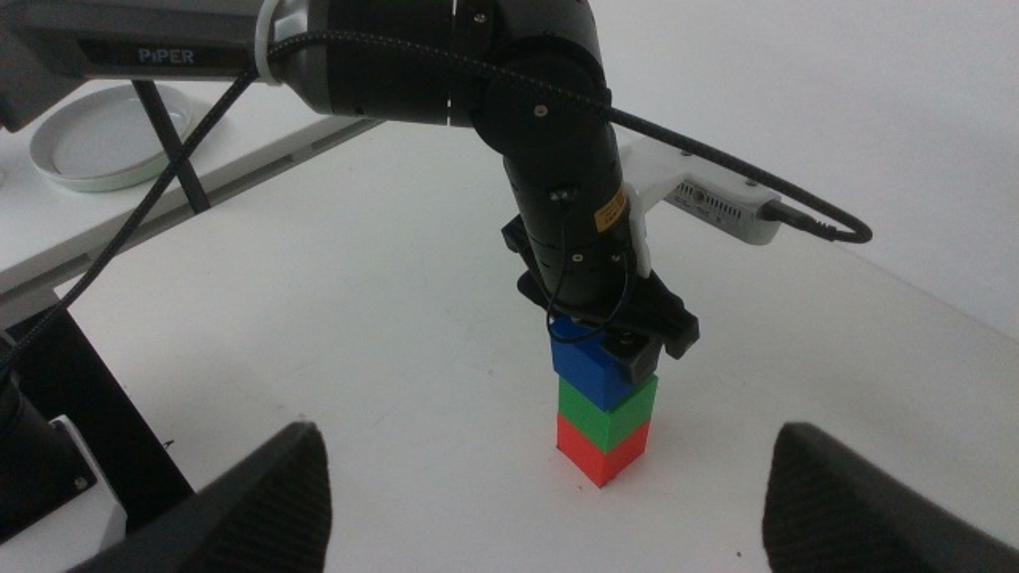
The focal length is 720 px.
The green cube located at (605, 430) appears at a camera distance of 496 mm.
